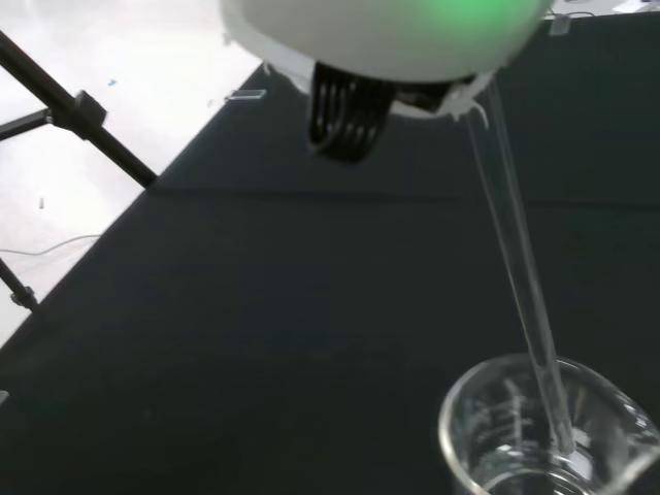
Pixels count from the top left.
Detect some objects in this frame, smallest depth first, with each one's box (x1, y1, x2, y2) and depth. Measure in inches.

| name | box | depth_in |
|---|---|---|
| clear glass beaker | [438, 355, 660, 495] | 10.8 |
| black tripod | [0, 31, 157, 310] | 22.6 |

